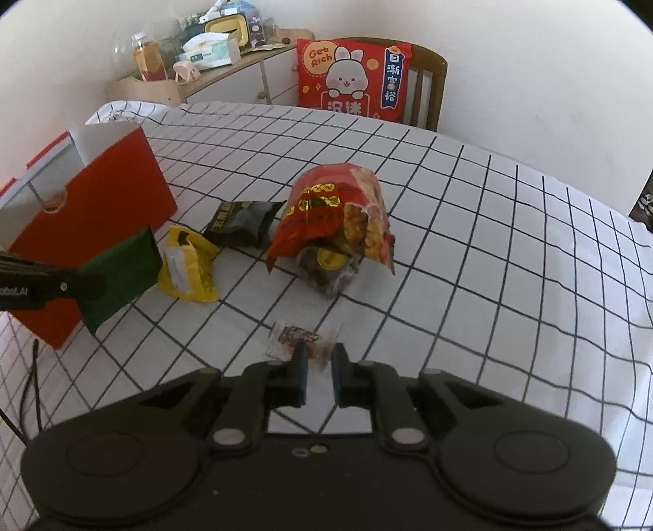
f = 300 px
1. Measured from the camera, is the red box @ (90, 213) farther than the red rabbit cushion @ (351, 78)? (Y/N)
N
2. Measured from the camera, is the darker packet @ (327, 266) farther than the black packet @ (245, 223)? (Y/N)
N
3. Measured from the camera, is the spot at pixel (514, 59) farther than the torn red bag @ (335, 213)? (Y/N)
Y
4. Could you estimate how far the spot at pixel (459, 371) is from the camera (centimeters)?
17.6 cm
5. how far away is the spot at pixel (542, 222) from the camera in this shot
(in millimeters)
248 mm
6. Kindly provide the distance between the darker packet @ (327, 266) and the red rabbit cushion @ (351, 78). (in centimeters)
80.6 cm
